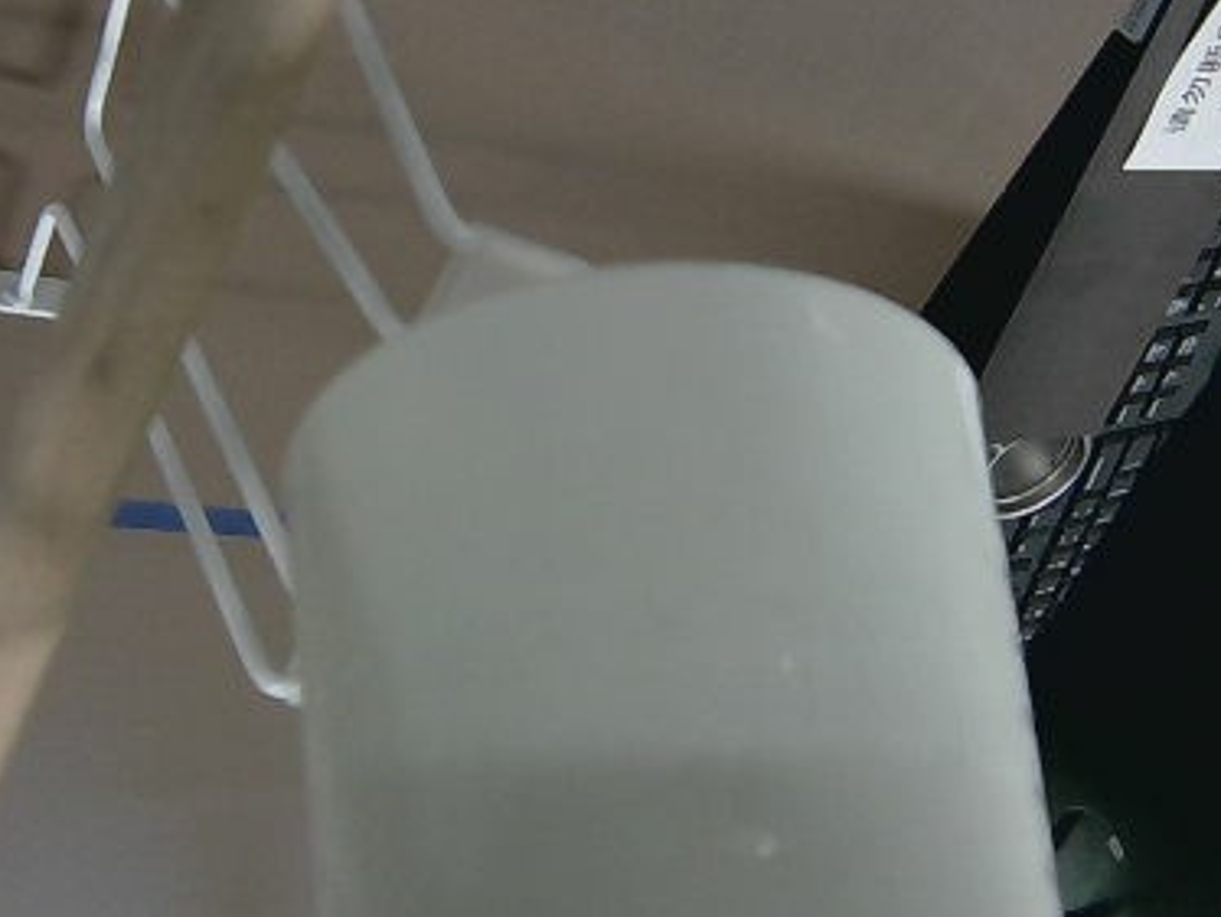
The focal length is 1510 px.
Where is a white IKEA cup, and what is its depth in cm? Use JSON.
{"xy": [674, 771], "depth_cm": 10.4}
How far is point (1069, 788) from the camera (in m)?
0.561
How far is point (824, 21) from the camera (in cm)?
38.8
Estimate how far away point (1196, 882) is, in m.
0.505
